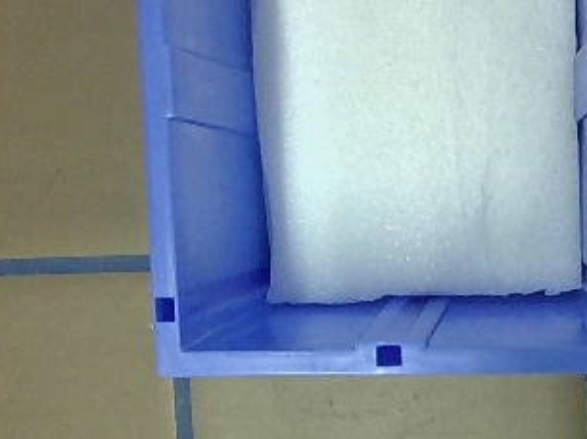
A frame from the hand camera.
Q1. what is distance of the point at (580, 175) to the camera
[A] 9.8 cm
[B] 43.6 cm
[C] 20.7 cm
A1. B

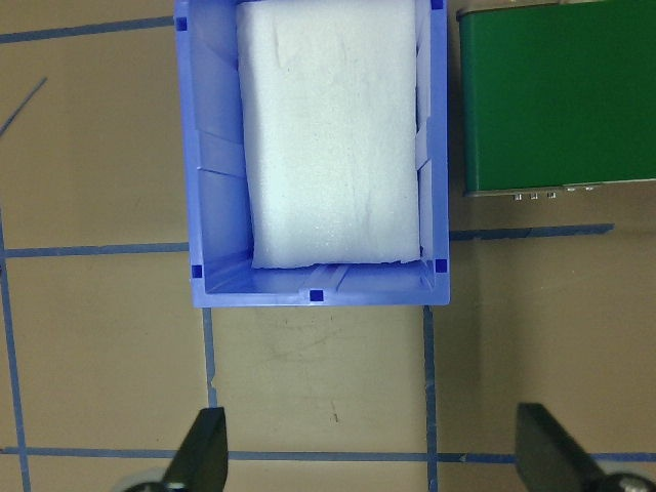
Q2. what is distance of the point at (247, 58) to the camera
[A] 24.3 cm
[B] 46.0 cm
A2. B

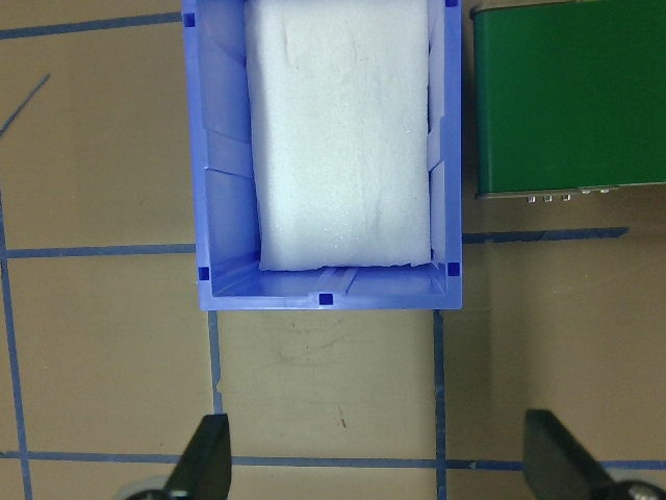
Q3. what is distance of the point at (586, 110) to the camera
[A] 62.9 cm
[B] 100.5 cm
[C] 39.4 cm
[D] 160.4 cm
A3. C

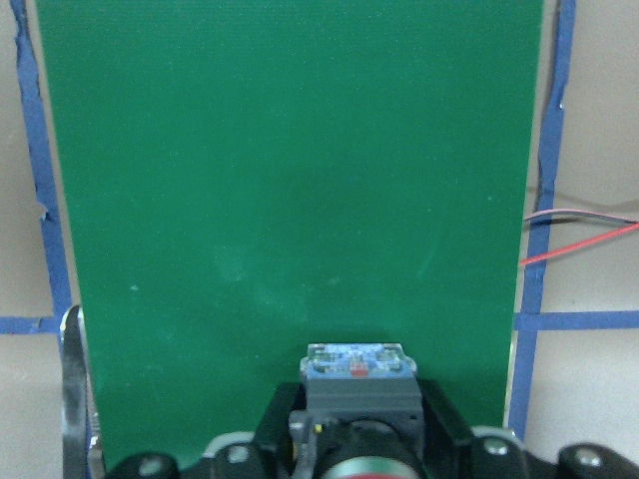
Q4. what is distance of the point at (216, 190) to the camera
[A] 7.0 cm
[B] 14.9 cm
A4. B

